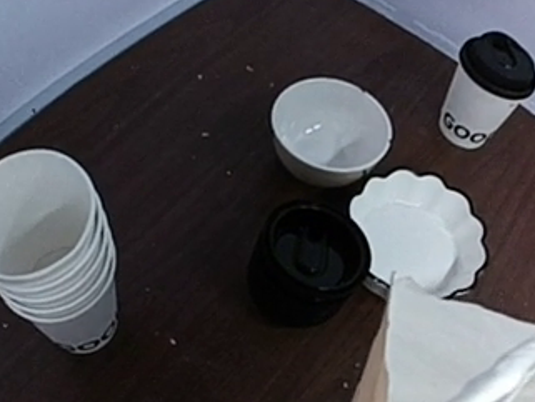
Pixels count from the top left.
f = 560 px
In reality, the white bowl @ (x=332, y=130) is 11.4 centimetres wide.
